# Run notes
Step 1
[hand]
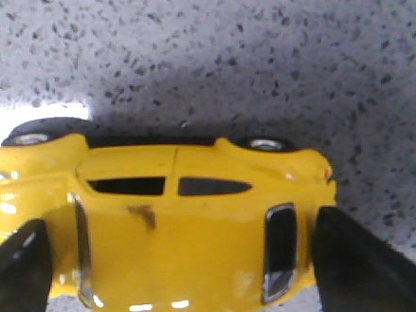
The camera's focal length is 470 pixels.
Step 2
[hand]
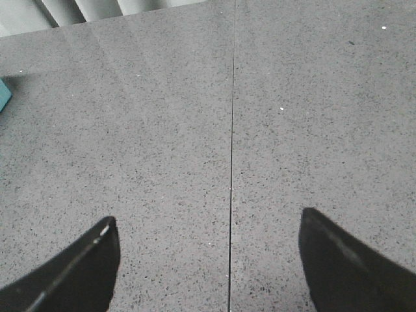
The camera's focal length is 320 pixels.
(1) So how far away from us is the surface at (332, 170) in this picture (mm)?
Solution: 338
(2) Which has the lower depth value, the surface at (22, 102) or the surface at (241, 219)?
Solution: surface at (241, 219)
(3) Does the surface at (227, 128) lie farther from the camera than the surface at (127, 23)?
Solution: no
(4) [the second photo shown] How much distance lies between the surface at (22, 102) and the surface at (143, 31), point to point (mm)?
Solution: 242
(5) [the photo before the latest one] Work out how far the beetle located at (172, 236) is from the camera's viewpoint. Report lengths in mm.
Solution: 111
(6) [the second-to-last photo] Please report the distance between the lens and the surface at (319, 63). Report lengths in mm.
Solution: 138
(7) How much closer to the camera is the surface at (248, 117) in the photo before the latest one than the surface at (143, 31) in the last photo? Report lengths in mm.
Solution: 450
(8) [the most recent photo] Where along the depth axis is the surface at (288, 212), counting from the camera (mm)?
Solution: 320
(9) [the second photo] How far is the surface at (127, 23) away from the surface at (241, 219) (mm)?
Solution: 469
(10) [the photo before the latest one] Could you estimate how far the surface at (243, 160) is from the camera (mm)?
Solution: 124
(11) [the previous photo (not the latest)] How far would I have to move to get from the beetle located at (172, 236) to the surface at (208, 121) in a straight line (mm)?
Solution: 43
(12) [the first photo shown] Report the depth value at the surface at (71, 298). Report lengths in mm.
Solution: 159
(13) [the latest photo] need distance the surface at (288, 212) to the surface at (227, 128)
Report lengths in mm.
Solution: 134
